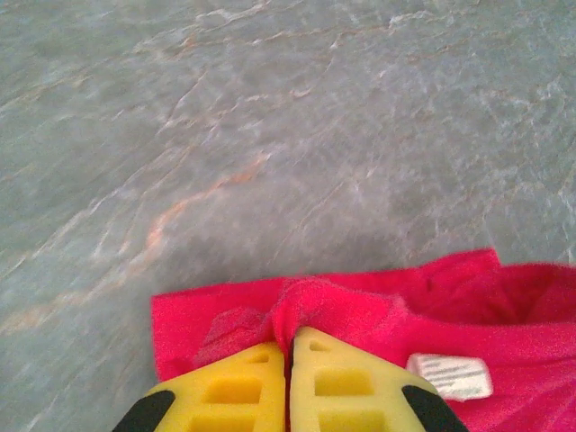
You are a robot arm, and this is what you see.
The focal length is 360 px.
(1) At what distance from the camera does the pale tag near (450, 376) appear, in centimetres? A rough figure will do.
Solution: Around 14 centimetres.
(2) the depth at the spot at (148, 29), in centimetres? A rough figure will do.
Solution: Its depth is about 21 centimetres.
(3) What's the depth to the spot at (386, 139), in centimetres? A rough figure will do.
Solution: Looks like 24 centimetres.
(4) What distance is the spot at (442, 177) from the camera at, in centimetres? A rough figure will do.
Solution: Maybe 25 centimetres.
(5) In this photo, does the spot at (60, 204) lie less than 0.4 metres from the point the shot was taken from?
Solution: Yes
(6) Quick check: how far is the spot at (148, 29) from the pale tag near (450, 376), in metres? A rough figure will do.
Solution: Around 0.24 metres.
